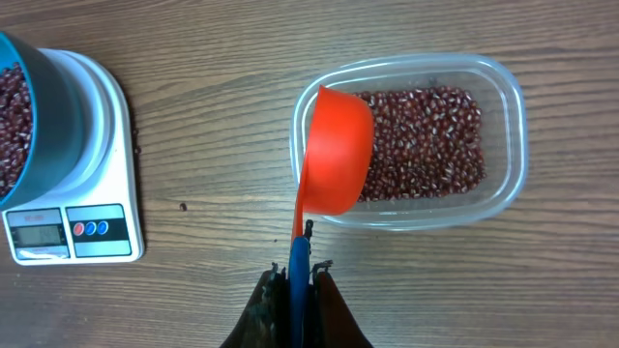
Question: Does the scale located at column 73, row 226 appear on the left or right relative to the tool tip?
1: right 2: left
Answer: 2

Question: What's the hand-relative offset to the orange scoop?
1: 1cm to the right; 2cm up; 5cm forward 2: 1cm to the right; 2cm down; 5cm forward
Answer: 1

Question: Which way, and how far, should the hand shift sideways to be centered on the bowl located at column 56, row 143?
1: 21cm to the right 2: 21cm to the left
Answer: 2

Question: Would the gripper still be short of the scale after advancing 35cm in the direction it points?
1: No 2: Yes
Answer: 1

